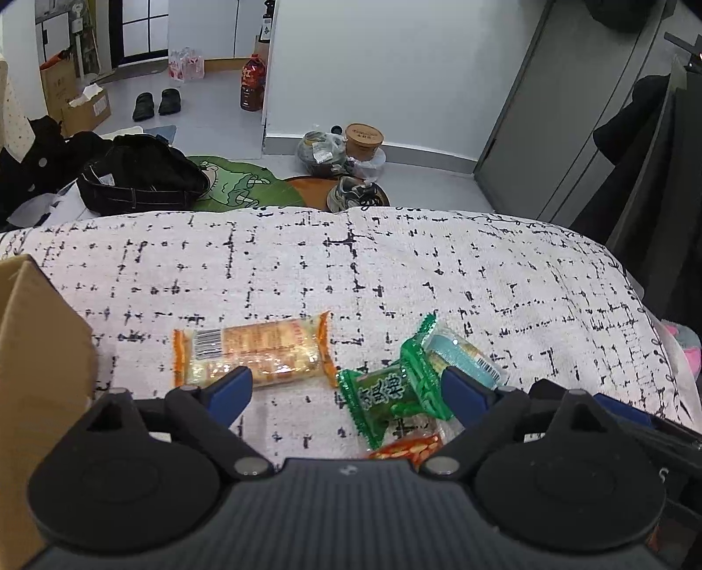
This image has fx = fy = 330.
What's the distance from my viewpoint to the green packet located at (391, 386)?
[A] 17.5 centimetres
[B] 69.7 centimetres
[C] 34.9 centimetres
A
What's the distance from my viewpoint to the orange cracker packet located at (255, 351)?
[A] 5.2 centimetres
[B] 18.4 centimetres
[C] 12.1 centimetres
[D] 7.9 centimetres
B
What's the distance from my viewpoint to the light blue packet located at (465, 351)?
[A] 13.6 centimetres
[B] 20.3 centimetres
B
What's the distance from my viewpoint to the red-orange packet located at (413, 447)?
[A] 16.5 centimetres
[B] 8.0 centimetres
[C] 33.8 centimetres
A
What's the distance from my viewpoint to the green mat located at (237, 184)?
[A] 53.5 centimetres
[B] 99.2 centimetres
B
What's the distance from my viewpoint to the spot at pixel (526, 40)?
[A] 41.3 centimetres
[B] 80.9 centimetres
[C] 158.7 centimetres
B
